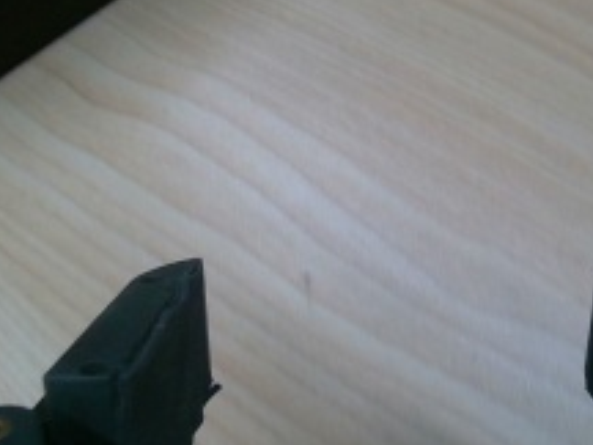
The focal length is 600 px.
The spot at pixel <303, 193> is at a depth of 0.171 meters.
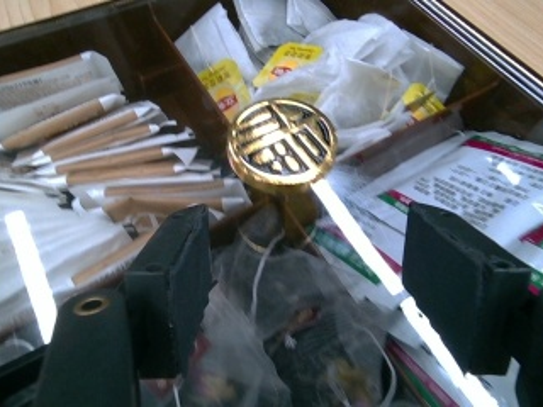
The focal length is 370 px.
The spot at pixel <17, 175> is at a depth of 0.150 meters.
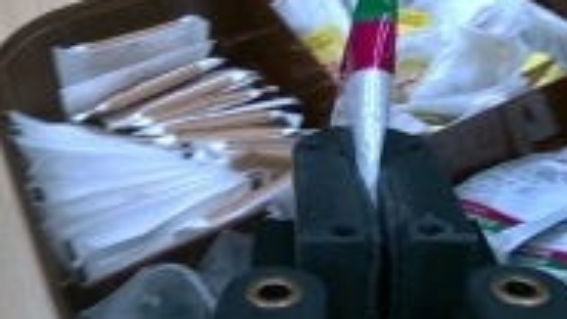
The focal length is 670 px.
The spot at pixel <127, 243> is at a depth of 0.222 meters.
